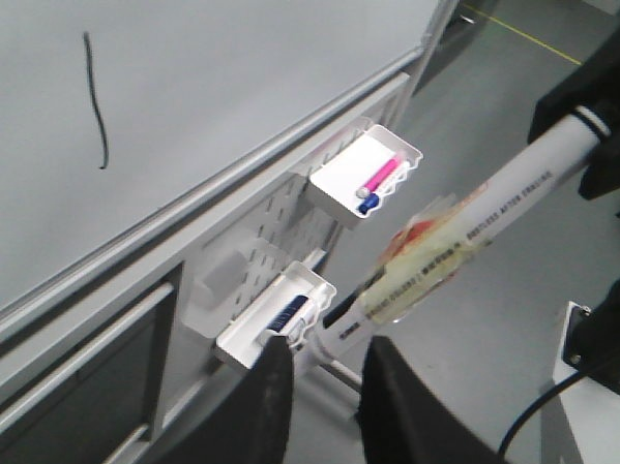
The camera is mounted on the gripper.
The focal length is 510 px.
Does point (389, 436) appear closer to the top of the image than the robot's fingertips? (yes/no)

No

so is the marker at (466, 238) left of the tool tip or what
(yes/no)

No

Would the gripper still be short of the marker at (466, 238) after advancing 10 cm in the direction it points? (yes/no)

No

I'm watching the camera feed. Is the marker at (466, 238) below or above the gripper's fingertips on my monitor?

Above

